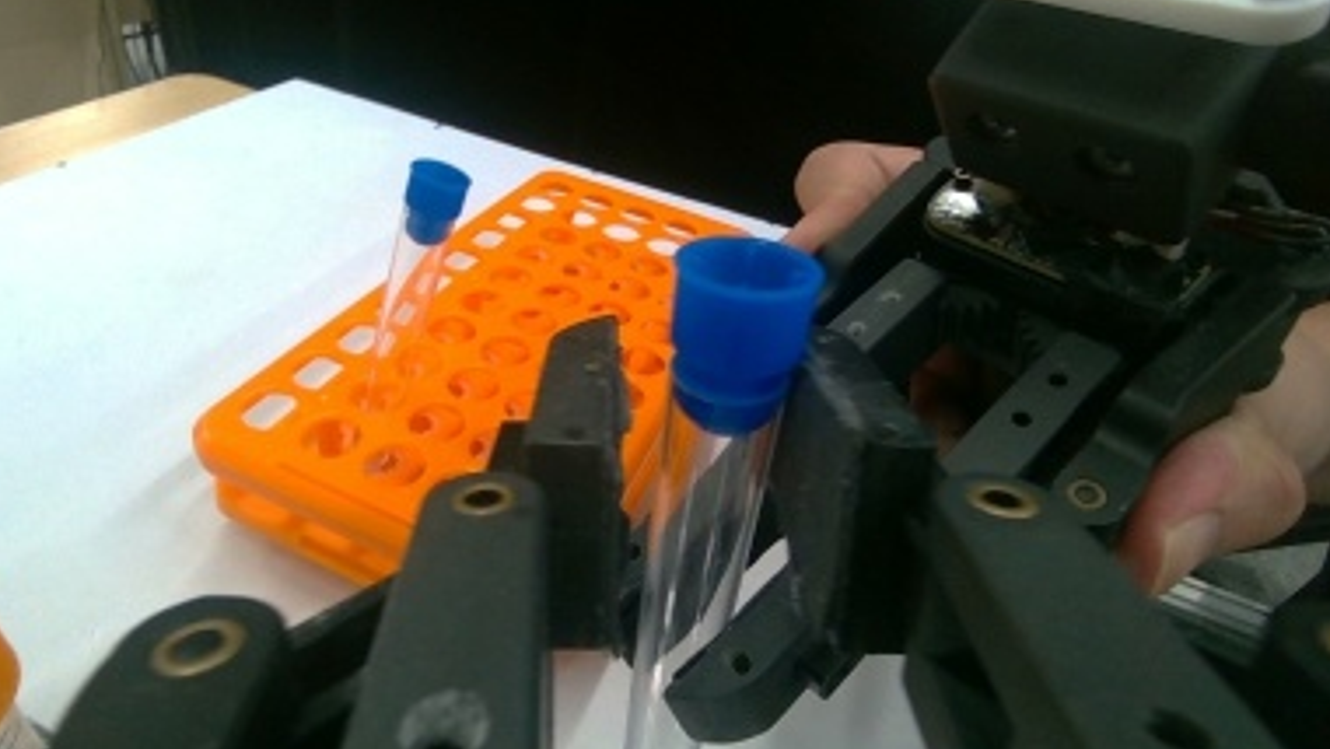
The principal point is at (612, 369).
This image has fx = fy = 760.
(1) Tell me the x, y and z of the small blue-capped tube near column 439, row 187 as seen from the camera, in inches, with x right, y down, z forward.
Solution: -1.8, -1.9, 7.9
